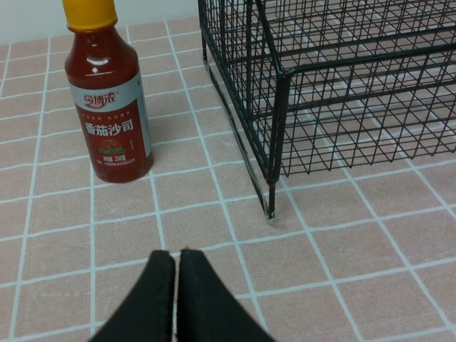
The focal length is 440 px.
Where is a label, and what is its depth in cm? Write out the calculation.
Location: (110, 107)
Opposite edges: (82, 128), (147, 116)
Size in pixels = sqrt((147 - 82)**2 + (128 - 116)**2) = 66 px
Real size ~ 4.7 cm
Depth = focal length * real size / size in pixels = 440 * 4.7 / 66 = 31.3 cm
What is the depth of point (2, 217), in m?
0.323
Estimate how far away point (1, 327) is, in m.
0.257
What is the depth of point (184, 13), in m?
0.546
